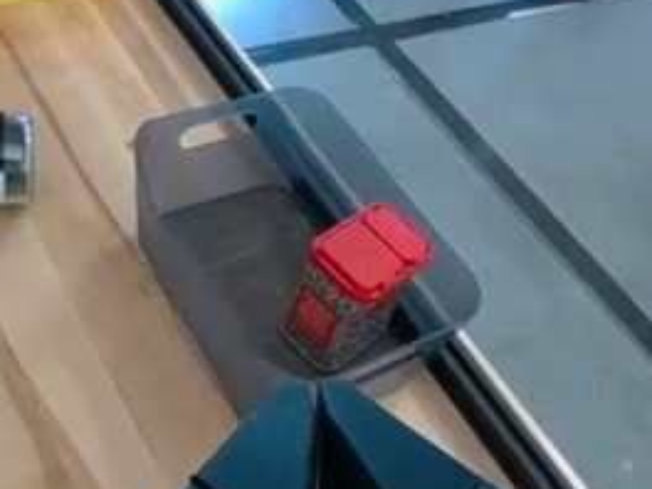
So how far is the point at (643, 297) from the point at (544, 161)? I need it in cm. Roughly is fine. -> 43 centimetres
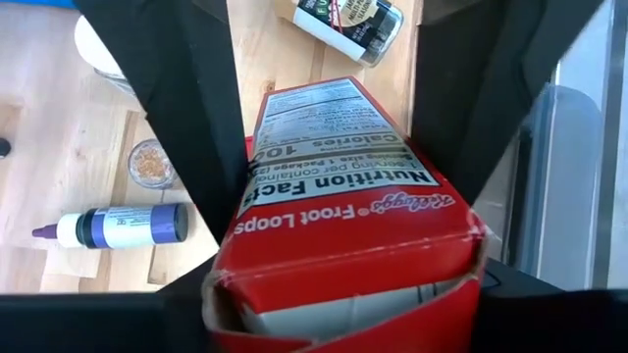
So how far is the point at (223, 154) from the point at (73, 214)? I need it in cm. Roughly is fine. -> 28 centimetres
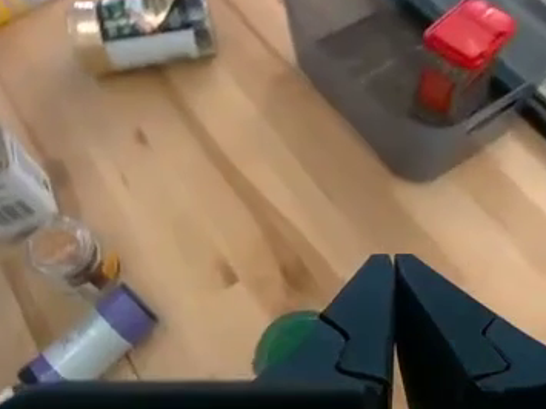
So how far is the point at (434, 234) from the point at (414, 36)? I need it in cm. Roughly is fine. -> 21 centimetres
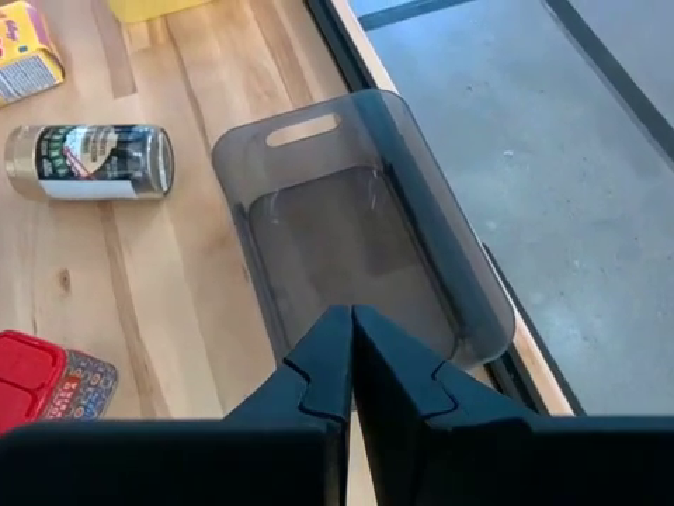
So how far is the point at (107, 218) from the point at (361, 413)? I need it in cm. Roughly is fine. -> 35 centimetres
